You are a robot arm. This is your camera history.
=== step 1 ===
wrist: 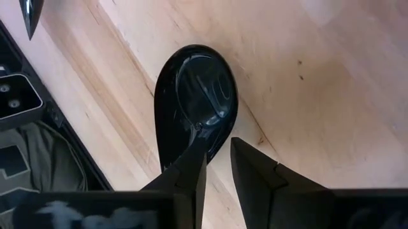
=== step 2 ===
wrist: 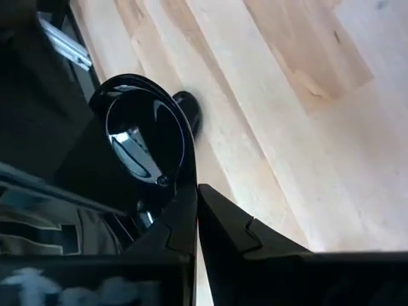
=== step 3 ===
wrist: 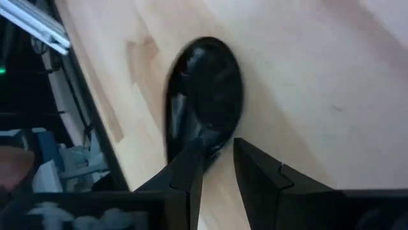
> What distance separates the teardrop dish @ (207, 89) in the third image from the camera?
Close to 113 millimeters.
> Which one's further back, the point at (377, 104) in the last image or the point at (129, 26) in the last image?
The point at (129, 26) in the last image, by depth.
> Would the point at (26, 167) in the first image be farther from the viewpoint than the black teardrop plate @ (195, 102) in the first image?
yes
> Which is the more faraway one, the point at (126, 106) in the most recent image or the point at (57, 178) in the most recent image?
Probably the point at (57, 178) in the most recent image.
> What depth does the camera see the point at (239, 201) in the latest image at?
That's 113 millimeters.
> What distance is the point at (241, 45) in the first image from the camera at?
Estimated at 97 millimeters.
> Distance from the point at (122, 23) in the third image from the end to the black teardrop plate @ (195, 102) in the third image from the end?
Around 74 millimeters, point to point.
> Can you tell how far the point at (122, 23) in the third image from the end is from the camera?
It's 134 millimeters away.
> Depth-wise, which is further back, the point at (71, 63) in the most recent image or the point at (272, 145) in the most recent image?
It would be the point at (71, 63) in the most recent image.
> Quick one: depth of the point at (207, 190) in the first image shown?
Roughly 144 millimeters.
